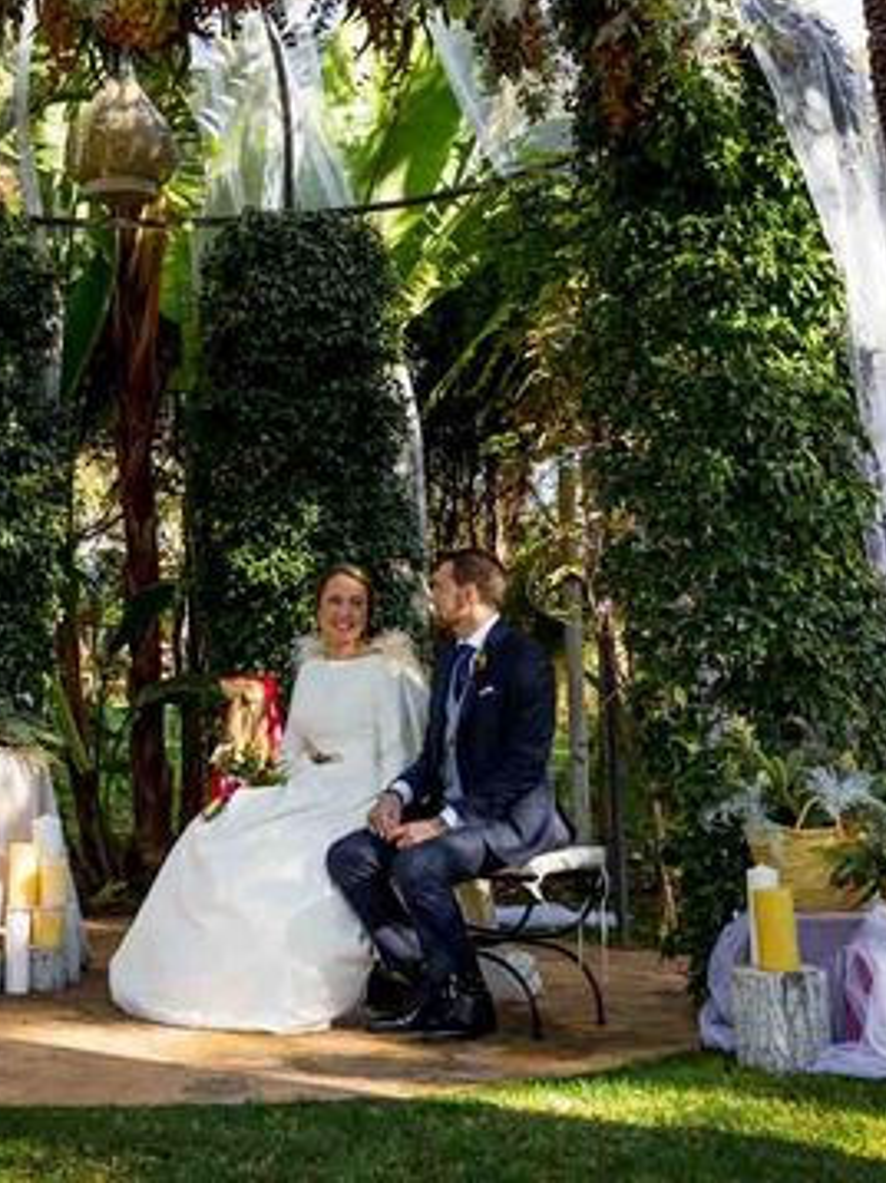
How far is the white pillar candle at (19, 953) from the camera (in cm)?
730.5
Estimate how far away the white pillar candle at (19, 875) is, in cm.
744.9
